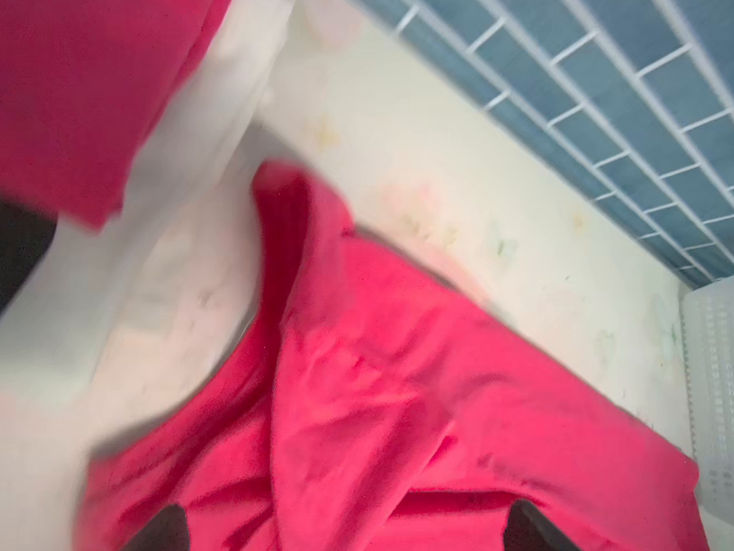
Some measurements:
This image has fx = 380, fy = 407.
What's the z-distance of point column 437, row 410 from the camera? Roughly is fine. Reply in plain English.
Its depth is about 10 inches.
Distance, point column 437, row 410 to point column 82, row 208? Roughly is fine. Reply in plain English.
Somewhere around 9 inches.
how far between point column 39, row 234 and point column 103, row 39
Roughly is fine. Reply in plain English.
Around 3 inches.
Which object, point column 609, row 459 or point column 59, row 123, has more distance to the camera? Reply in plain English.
point column 609, row 459
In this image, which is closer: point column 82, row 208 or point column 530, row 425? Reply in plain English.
Point column 82, row 208 sits closer.
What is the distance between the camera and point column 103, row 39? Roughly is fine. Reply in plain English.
5 inches, roughly.
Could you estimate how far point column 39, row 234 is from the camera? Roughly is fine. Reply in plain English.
The depth is 5 inches.
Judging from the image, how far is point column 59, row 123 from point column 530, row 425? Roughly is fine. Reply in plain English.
They're about 14 inches apart.
